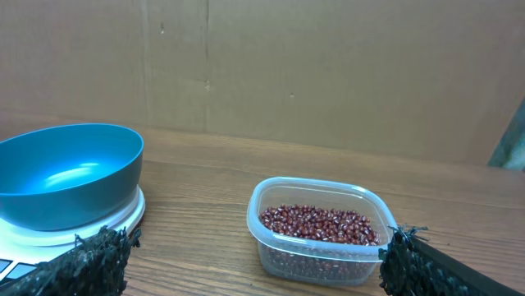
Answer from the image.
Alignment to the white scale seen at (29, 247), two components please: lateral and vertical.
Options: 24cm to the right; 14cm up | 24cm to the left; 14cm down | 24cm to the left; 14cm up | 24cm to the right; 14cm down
24cm to the left; 14cm down
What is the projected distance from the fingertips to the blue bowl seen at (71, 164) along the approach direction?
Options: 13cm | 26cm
26cm
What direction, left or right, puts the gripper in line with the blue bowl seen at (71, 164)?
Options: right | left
left
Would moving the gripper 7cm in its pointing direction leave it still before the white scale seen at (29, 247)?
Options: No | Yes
Yes
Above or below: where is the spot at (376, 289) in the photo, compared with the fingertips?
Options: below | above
below
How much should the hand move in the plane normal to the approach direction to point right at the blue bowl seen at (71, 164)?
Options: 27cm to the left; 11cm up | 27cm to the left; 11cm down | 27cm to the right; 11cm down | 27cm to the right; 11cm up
27cm to the left; 11cm down
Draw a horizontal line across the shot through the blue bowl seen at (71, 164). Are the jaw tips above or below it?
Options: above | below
below
